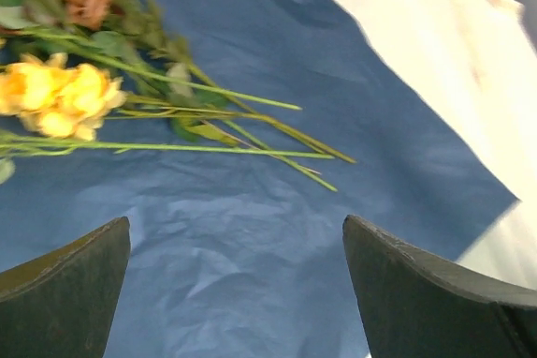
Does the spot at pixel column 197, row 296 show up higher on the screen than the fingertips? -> No.
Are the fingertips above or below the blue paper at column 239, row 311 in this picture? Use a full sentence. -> In the picture, the fingertips are above the blue paper at column 239, row 311.
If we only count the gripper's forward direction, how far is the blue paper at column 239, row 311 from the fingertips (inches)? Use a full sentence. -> For the fingertips to be even with the blue paper at column 239, row 311, the arm must advance 1.9 in.
